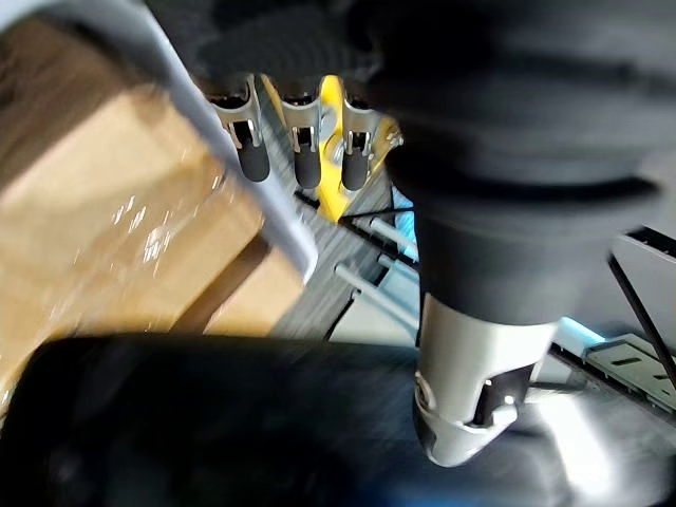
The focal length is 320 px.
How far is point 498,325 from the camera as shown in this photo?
7.0cm

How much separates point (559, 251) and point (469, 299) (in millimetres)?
19

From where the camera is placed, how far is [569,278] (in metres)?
0.062

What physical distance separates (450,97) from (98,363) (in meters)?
0.163

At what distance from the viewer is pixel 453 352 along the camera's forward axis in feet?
0.260

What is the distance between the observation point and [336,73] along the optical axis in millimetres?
65

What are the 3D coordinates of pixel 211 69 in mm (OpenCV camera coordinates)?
(-32, -45, 75)

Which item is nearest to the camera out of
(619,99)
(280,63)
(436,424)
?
(619,99)

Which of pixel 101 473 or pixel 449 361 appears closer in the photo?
pixel 449 361

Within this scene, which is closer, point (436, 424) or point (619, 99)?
point (619, 99)

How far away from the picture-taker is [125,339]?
0.464 ft

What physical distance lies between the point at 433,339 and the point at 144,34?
7.20 inches

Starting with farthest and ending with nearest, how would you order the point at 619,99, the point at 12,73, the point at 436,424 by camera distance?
the point at 12,73
the point at 436,424
the point at 619,99

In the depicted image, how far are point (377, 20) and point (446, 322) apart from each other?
0.206ft

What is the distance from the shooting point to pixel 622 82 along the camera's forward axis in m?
0.042

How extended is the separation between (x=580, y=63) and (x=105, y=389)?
175 mm

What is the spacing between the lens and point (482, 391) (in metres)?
0.081

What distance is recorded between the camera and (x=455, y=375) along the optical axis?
82 mm

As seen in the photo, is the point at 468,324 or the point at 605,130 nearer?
the point at 605,130

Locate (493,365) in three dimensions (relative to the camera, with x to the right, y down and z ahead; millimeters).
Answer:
(35, 25, 77)

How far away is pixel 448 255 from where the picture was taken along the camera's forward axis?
0.067 meters

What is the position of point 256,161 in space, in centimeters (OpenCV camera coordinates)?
(-4.3, -4.8, 15.0)
